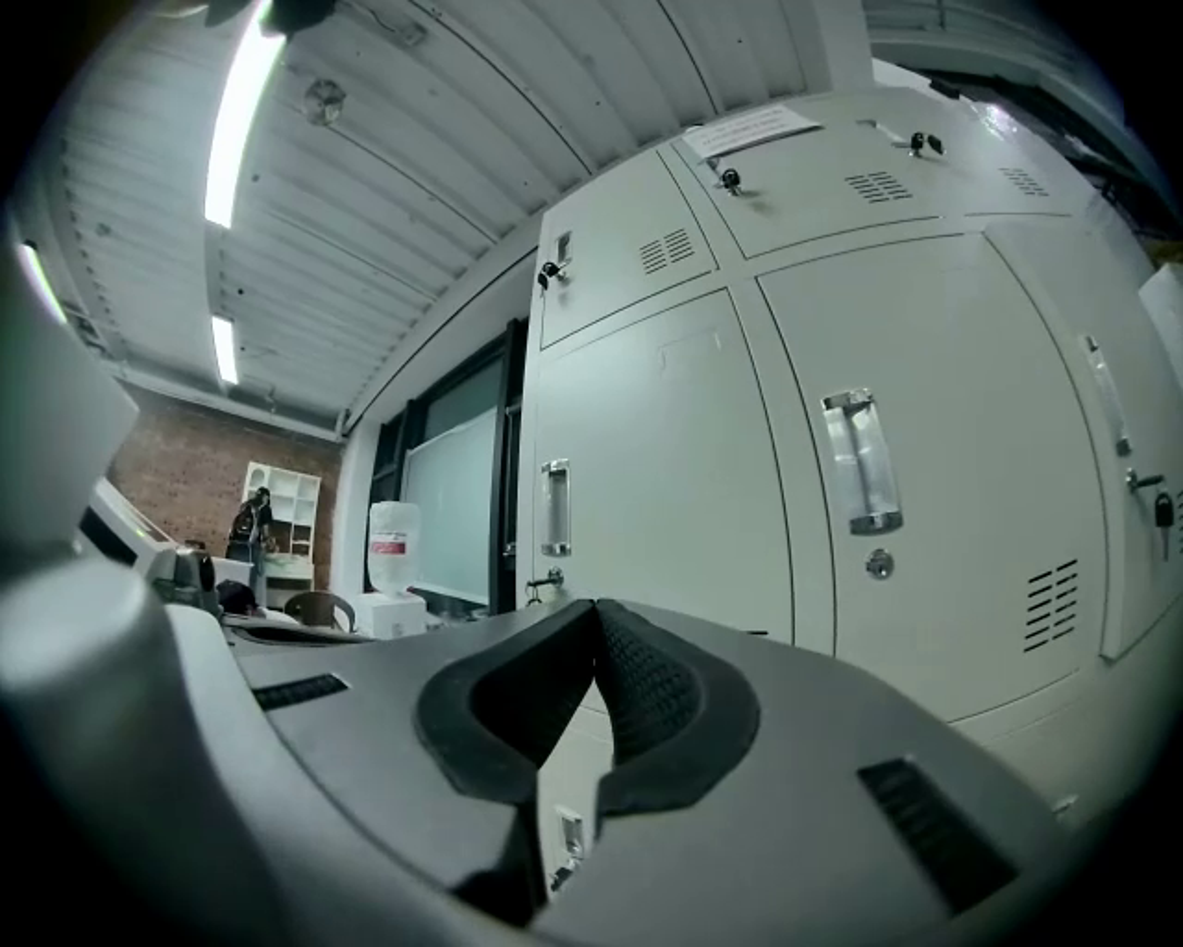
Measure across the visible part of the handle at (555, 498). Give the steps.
True span ≈ 10.8 cm
Edge pixels: (555, 461), (555, 555)
Apparent span = 555 - 461 = 94 px
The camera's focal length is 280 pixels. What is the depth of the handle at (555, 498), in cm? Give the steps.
Depth = focal length × true span / apparent span = 280 × 10.8 / 94 = 32.2 cm
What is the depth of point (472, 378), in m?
2.239
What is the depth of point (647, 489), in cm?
25.7
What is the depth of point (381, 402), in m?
2.803
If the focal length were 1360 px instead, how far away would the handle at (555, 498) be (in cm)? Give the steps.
Depth = focal length × true span / apparent span = 1360 × 10.8 / 94 = 156.3 cm
